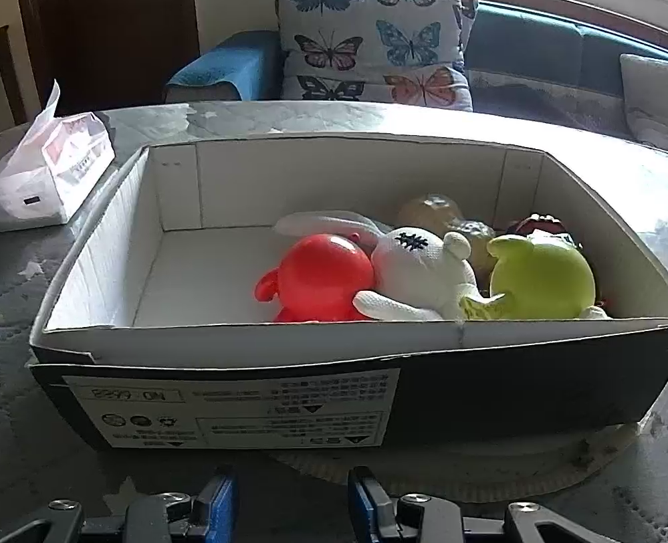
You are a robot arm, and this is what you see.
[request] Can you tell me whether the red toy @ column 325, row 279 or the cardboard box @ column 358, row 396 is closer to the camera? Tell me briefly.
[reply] The cardboard box is nearer the lens.
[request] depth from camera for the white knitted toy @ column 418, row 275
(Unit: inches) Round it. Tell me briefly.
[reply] Maybe 9 inches.
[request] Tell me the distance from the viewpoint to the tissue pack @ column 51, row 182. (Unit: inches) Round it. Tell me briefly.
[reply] I'd estimate 13 inches.
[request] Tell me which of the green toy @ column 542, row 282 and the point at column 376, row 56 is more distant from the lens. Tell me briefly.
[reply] The point at column 376, row 56 sits farther back.
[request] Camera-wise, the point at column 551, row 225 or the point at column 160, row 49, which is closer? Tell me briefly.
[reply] The point at column 551, row 225 is nearer.
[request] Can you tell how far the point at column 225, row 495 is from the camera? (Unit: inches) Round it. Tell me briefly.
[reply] 4 inches or so.
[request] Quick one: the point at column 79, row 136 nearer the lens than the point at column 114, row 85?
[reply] Yes.
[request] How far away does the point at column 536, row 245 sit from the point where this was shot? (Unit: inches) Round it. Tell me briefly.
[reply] It's about 8 inches away.
